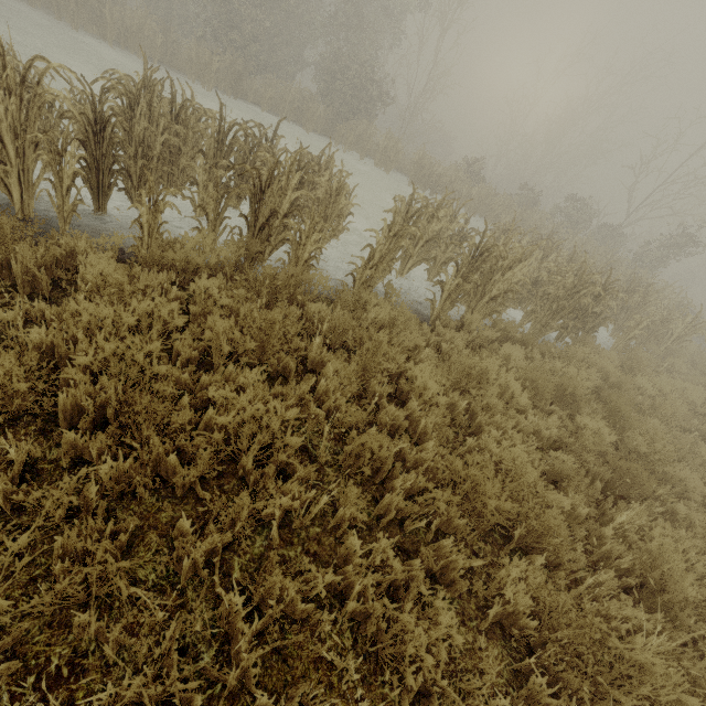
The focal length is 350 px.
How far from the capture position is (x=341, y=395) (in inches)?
157

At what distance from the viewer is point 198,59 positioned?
17.1 metres

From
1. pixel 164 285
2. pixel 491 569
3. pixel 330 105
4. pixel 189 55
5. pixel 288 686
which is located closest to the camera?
pixel 288 686

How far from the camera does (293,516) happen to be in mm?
2785

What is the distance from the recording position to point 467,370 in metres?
4.90

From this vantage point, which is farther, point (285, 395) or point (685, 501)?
point (685, 501)

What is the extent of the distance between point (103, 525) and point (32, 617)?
1.73 ft

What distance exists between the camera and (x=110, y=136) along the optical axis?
4816mm

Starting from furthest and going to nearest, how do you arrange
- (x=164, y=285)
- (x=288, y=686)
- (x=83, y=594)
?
(x=164, y=285) > (x=288, y=686) > (x=83, y=594)

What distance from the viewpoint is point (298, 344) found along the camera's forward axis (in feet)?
14.3

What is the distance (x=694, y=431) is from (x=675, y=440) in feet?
6.36

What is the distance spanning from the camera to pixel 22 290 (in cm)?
353

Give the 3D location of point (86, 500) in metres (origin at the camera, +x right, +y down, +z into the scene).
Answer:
(-1.73, 0.96, 2.29)

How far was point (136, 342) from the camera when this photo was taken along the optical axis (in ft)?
9.45

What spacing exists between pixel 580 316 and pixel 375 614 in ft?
29.3

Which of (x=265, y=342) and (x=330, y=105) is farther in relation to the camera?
(x=330, y=105)

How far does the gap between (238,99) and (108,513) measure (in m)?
22.9

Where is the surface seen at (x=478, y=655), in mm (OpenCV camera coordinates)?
(955, 2310, 2693)

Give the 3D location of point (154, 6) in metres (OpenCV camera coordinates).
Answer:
(-11.59, -20.30, 20.66)

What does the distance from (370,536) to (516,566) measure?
132 centimetres

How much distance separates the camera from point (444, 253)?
27.5 ft

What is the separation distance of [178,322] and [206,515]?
1911 mm

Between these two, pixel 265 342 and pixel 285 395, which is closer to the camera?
pixel 285 395
